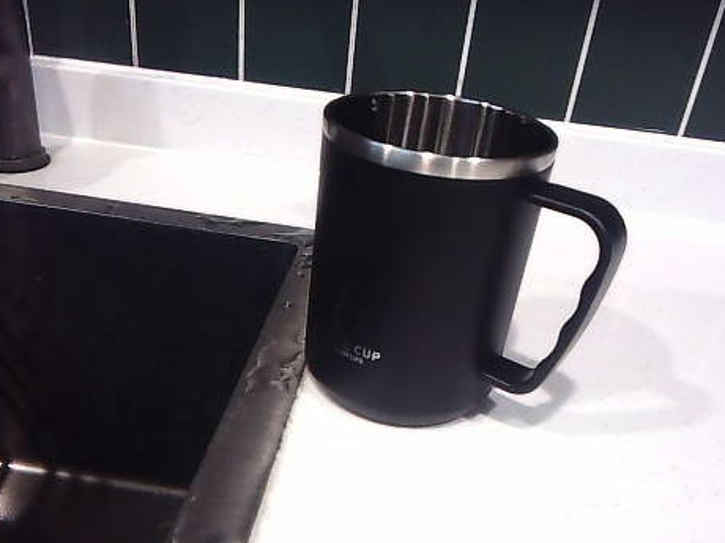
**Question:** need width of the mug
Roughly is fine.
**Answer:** 11 centimetres

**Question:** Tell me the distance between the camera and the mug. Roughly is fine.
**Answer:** That's 24 centimetres.

